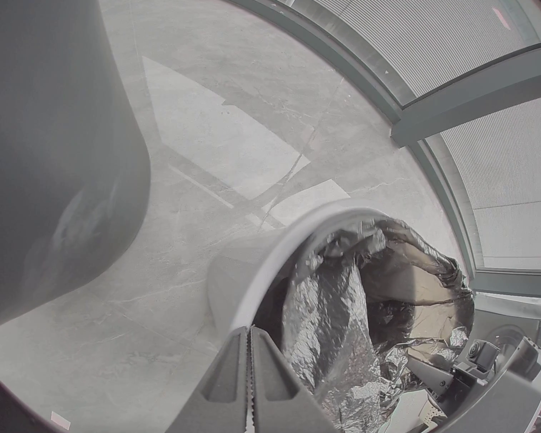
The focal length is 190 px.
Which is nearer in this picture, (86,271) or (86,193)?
(86,193)

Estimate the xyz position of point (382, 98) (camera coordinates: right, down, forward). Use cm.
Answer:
(42.9, -44.2, 58.2)

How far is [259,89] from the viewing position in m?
0.408

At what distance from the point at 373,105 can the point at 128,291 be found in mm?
928

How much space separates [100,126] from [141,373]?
0.409 m

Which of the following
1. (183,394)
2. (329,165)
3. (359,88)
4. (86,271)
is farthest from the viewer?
(359,88)

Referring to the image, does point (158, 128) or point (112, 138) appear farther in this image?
point (158, 128)

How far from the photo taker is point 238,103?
14.90 inches

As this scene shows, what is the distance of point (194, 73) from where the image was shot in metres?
0.345

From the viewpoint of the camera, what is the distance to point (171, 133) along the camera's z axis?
31.1 cm

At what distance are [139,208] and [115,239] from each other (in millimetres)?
64

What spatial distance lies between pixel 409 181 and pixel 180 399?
970mm

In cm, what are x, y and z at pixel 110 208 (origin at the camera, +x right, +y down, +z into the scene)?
(-13.3, -1.0, 12.1)

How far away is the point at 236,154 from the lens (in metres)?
0.361

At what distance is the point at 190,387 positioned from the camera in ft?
0.839

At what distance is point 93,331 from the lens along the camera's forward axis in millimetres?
201

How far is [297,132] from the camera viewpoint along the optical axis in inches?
17.06

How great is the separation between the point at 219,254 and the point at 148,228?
135 mm

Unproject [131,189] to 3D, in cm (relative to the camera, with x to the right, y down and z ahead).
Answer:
(-14.4, -3.1, 16.1)

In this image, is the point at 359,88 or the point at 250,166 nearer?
the point at 250,166

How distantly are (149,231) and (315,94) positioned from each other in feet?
1.815

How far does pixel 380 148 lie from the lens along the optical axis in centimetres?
57.7

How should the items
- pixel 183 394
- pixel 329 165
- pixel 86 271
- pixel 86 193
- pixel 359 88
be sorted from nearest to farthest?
pixel 86 193, pixel 86 271, pixel 183 394, pixel 329 165, pixel 359 88
